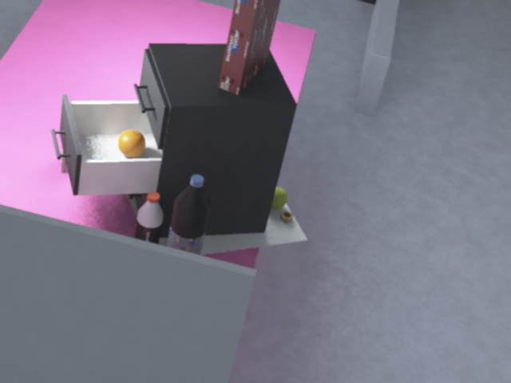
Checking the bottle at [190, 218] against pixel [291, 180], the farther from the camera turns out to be pixel [291, 180].
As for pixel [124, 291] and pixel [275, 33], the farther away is pixel [275, 33].
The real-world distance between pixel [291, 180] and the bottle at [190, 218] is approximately 1.66 m.
